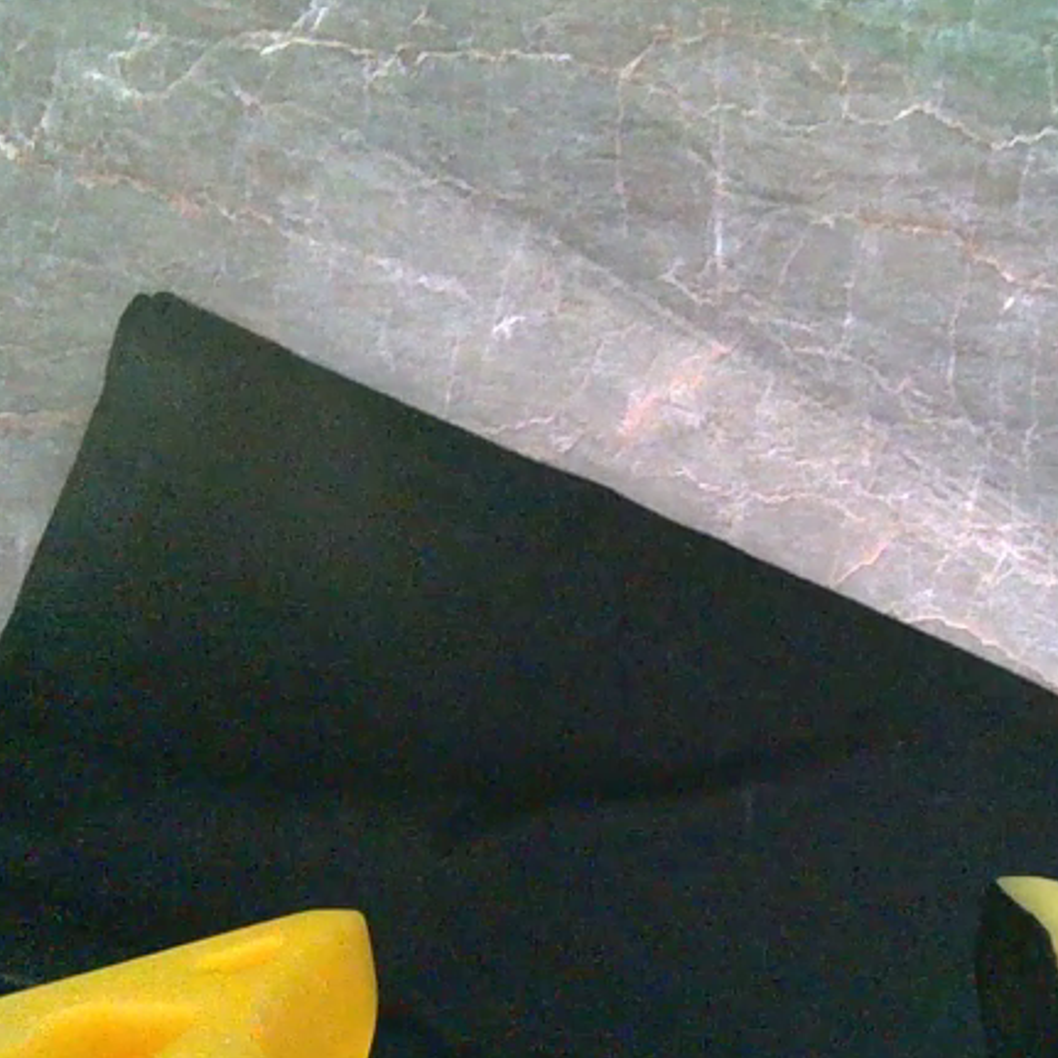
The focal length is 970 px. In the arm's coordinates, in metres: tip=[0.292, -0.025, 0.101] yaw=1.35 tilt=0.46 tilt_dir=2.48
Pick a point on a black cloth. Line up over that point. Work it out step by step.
Black cloth: pixel (668, 818)
Going straight down, the gripper lands at: (580, 744)
Offset right in the picture ≈ 0.017 m
Offset up in the picture ≈ -0.016 m
Picture right, in the arm's axes = (cos(yaw), sin(yaw)) = (cos(1.35), sin(1.35)) = (0.219, 0.976)
Picture up, in the arm's axes = (-sin(yaw), cos(yaw)) = (-0.976, 0.219)
Move = offset right * picture right + offset up * picture up = 0.017 * (0.219, 0.976) + (-0.016) * (-0.976, 0.219) = (0.019, 0.013) m
Goal = tip + move = (0.292, -0.025) + (0.019, 0.013) = (0.311, -0.012) m
Distance to move = sqrt(0.019^2 + 0.013^2) = 0.023 m
Lined up before moving (within 0.02 m)? 0.023 >= 0.02, so no
